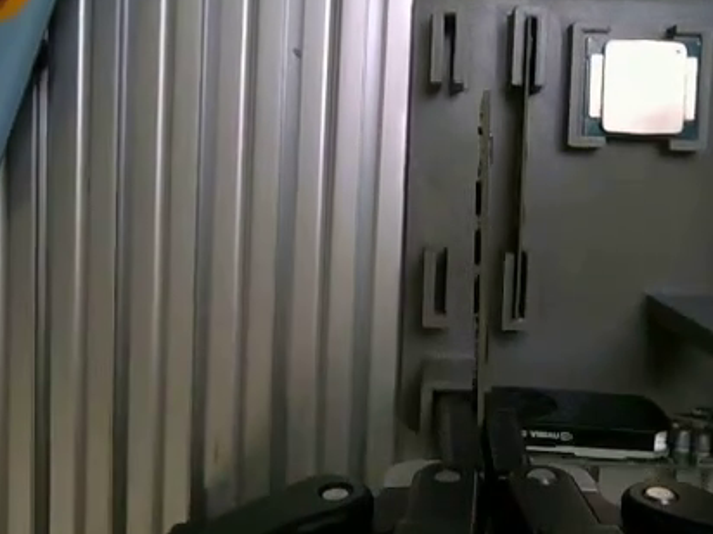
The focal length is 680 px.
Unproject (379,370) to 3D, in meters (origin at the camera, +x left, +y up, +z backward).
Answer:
(-0.012, -0.052, -0.344)

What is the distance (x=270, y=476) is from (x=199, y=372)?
0.209 ft

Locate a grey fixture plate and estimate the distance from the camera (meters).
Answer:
(596, 239), 0.319 meters

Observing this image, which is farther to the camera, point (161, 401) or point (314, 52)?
point (161, 401)

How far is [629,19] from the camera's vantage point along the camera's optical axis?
0.30 meters

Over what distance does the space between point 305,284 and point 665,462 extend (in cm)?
18.0

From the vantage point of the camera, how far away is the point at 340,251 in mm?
338

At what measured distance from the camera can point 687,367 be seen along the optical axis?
0.32m

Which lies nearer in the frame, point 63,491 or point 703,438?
point 703,438

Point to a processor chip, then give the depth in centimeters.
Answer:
(642, 87), 29.5 centimeters

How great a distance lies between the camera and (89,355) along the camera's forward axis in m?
0.35

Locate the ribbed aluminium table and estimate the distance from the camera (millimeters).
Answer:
(217,239), 342 millimeters

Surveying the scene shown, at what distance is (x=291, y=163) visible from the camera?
0.34m

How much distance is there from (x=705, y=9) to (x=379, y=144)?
0.17 m

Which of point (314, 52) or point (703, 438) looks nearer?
point (703, 438)

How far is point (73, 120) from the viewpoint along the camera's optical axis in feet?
1.12

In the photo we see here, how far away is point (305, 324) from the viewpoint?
34.4cm

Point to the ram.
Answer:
(483, 222)

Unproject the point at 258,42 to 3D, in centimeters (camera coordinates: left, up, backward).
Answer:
(4.7, 10.9, -32.9)

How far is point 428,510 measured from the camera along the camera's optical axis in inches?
3.89

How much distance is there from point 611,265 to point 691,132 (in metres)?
0.07
